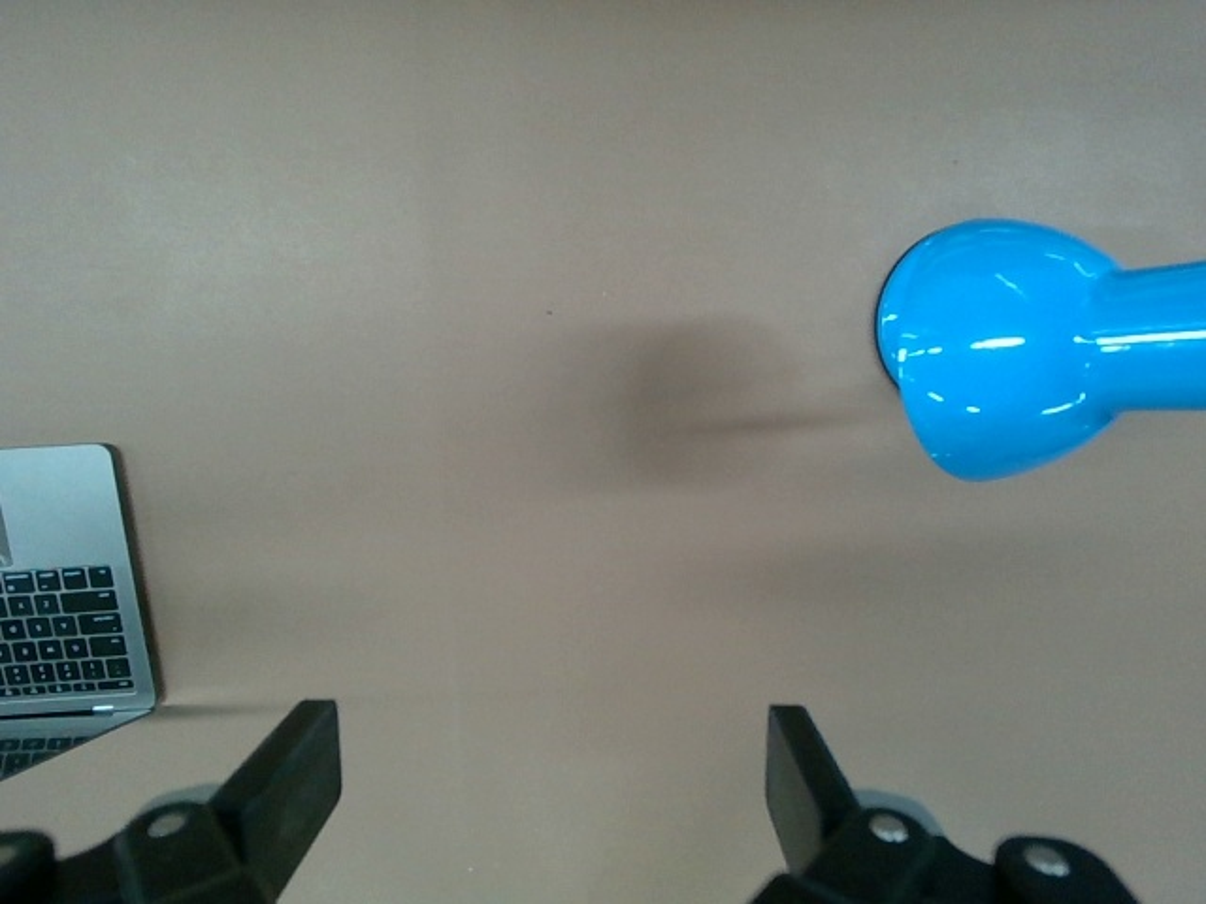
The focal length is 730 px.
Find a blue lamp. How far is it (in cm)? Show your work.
Position in the image: (1020, 339)
Edge pixels: (1041, 226), (1041, 464)
Size in pixels = 464 - 226 = 238 px
Real size ~ 9.9 cm
Depth = focal length * real size / size in pixels = 730 * 9.9 / 238 = 30.4 cm
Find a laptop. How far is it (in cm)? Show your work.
Position in the image: (78, 667)
Edge pixels: (79, 445), (79, 744)
Size in pixels = 744 - 445 = 299 px
Real size ~ 23.1 cm
Depth = focal length * real size / size in pixels = 730 * 23.1 / 299 = 56.4 cm
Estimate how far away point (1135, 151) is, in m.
0.524
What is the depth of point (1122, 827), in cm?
62.8
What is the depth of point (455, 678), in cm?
57.9
